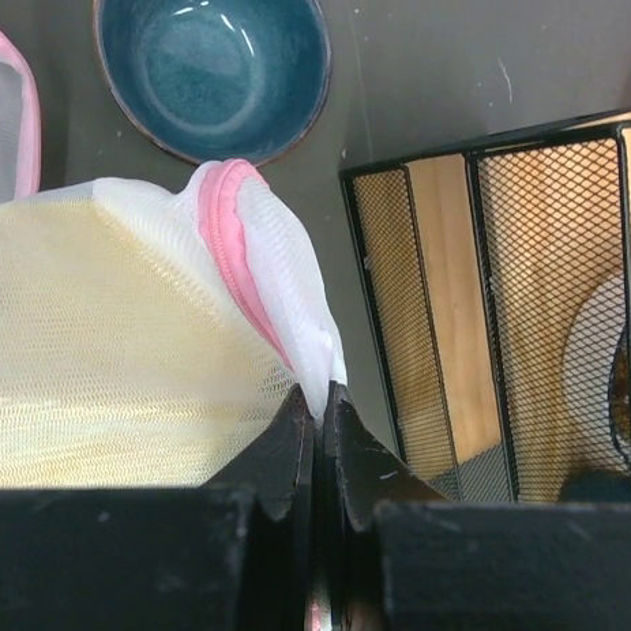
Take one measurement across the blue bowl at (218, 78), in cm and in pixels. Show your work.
Actual size ≈ 13.3 cm
Opposite edges: (108, 82), (327, 82)
Apparent size = 327 − 108 = 219 px
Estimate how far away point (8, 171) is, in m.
0.313
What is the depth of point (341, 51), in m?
0.409
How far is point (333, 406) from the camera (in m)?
0.123
